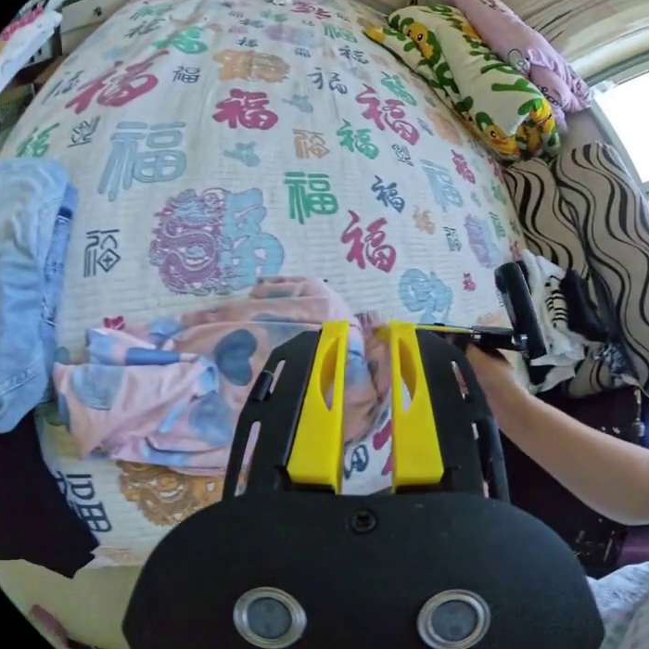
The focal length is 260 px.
Of the two, the spot at x=484, y=140 and the spot at x=332, y=152, the farther is the spot at x=484, y=140.
From where the picture was taken, the spot at x=164, y=281 is about 264 mm away.
By my estimate, the spot at x=496, y=108 is 516 mm from the camera.
